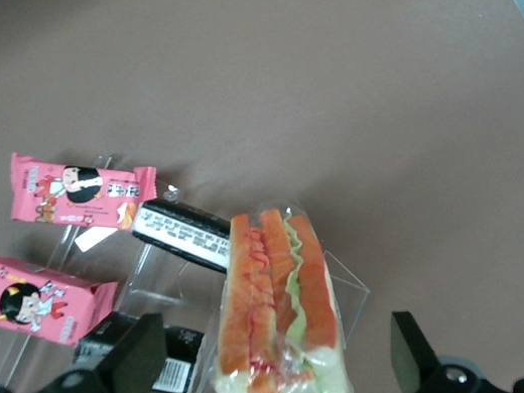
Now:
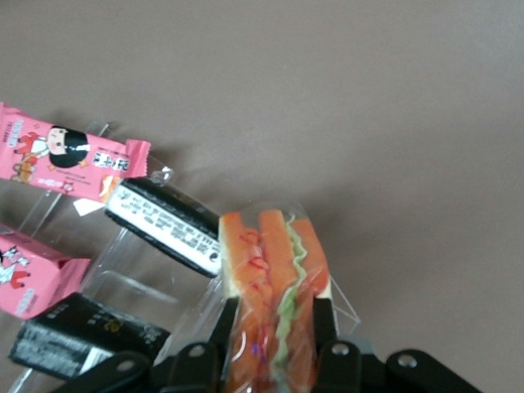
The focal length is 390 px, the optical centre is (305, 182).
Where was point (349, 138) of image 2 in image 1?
[333, 133]
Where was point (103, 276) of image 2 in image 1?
[132, 295]
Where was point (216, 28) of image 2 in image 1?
[195, 53]
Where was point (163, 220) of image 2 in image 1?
[184, 231]
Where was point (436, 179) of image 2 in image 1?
[419, 158]
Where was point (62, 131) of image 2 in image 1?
[75, 170]
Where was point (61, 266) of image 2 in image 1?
[94, 292]
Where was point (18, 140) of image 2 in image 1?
[36, 184]
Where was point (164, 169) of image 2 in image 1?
[172, 189]
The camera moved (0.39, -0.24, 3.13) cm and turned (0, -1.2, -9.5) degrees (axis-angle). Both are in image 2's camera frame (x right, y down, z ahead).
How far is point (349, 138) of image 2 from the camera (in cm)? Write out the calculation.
In image 1: (333, 133)
Lens distortion: small
Without the rotation = (333, 133) rotated by (0, 1.2, 9.5) degrees = (349, 139)
Parallax in y = 139 − 138 = 1 px, too small to triangulate
Depth ≈ 37.2 cm
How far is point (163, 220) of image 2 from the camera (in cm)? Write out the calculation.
In image 1: (184, 231)
Lens distortion: small
Without the rotation = (184, 231) rotated by (0, 1.2, 9.5) degrees = (186, 211)
Parallax in x = 186 − 163 = 23 px
Pixels from centre = 186 − 305 = -119 px
Depth = (focal length × move right − pixels from centre × move ahead) / parallax = (390 × 0.39 − (-119) × 3.13) / 23 = (152.1 − (-372.47)) / 23 = 524.57 / 23 = 22.8 cm
